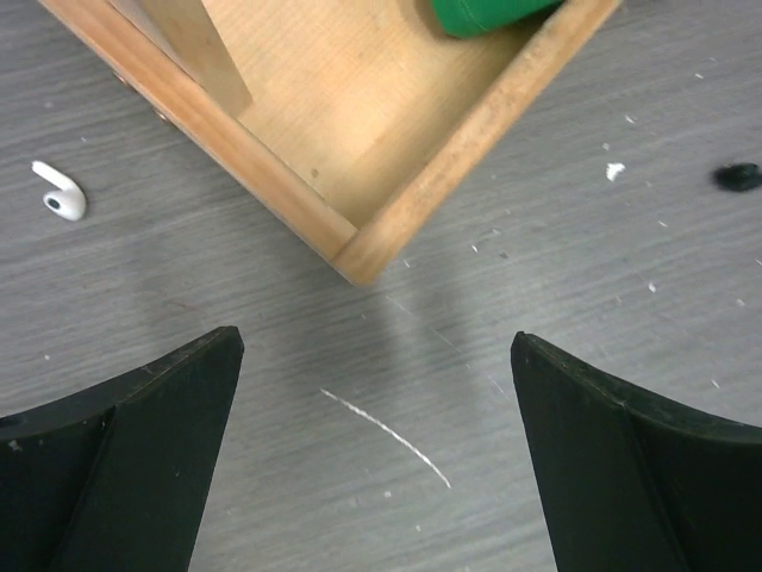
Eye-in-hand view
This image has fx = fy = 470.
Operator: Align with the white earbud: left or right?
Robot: Left
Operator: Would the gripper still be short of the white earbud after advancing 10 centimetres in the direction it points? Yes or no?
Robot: No
